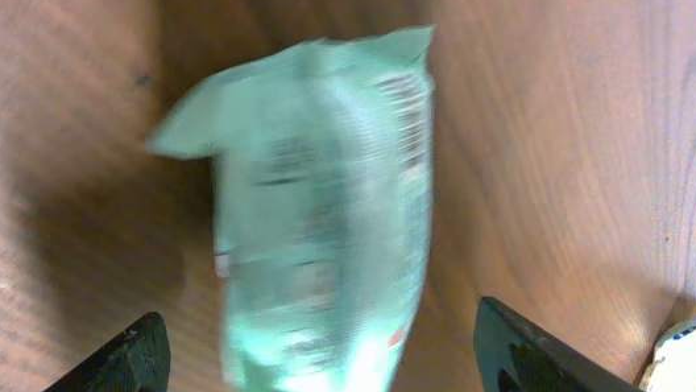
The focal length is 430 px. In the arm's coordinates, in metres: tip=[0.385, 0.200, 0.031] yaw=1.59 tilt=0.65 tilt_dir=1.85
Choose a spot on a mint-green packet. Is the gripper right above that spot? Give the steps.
Mint-green packet: pixel (309, 120)
Spot straight below the gripper: (308, 342)
Gap right in the image ≈ 0.003 m
Gap up in the image ≈ 0.048 m
Image right, in the arm's axes = (cos(yaw), sin(yaw)) = (cos(1.59), sin(1.59)) = (-0.019, 1.000)
Image up, in the arm's axes = (-sin(yaw), cos(yaw)) = (-1.000, -0.019)
Move = gap right × image right + gap up × image up = 0.003 × (-0.019, 1.000) + 0.048 × (-1.000, -0.019) = (-0.048, 0.002) m
New position = tip + move = (0.385, 0.200) + (-0.048, 0.002) = (0.337, 0.202) m
Distance to move = √((-0.048)² + 0.002²) = 0.048 m
Lined up (within 0.02 m)? 0.048 ≥ 0.02, so no
